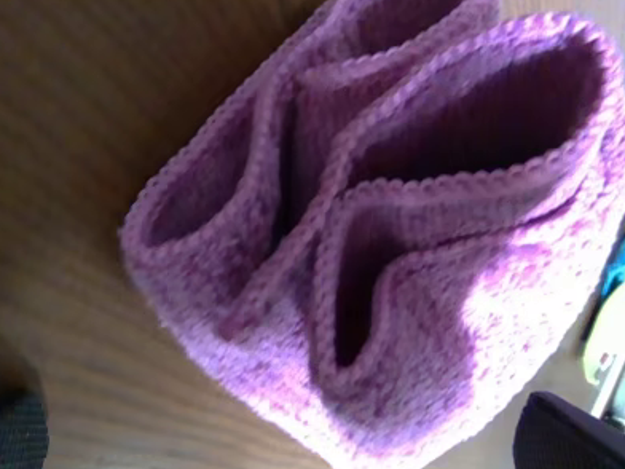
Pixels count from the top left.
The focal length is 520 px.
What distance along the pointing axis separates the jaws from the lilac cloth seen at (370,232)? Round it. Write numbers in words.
One centimetre
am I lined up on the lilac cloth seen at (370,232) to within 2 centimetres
No
